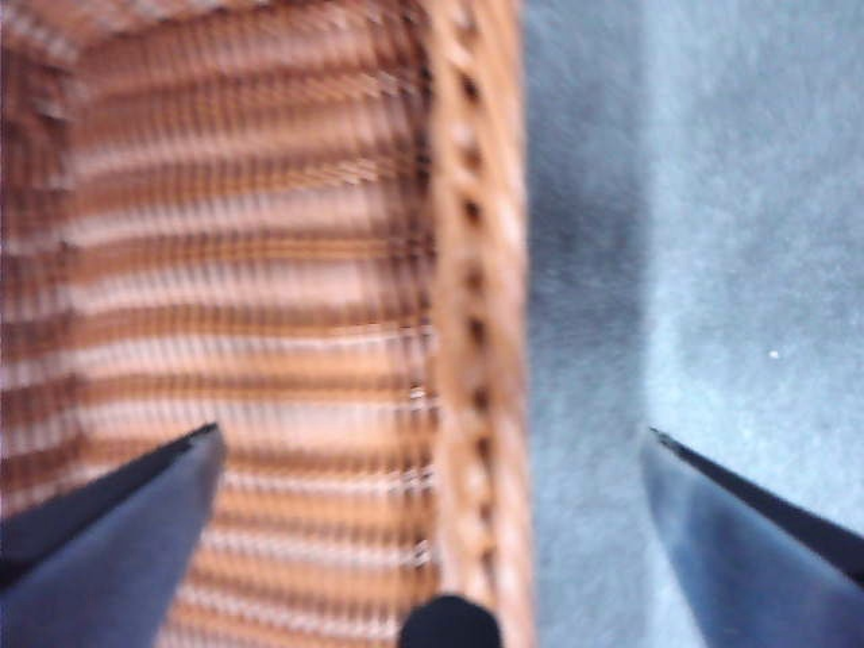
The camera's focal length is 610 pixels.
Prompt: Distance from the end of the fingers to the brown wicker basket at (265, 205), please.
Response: 3.7 in

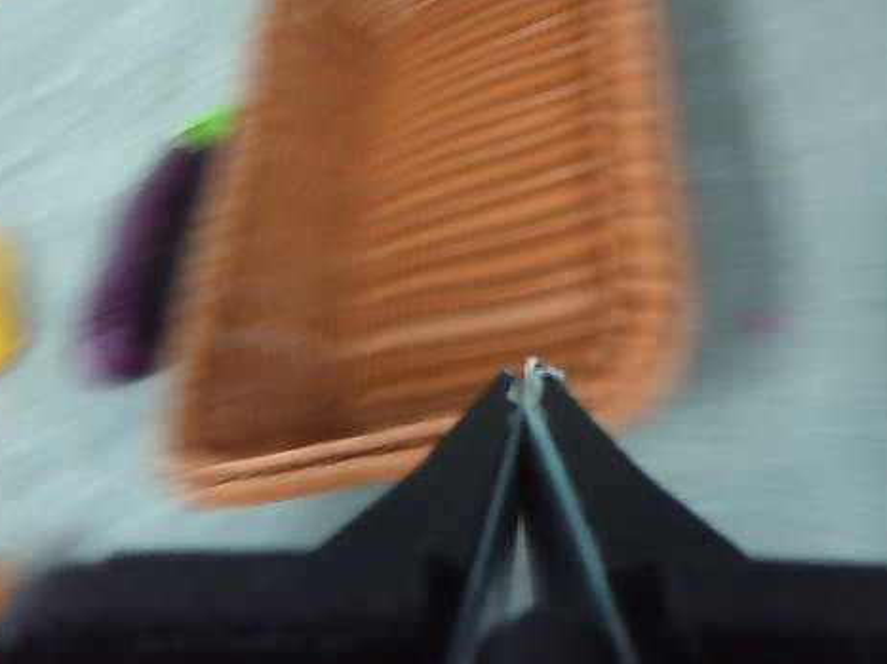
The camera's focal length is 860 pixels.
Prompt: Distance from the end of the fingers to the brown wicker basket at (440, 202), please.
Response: 9.1 in

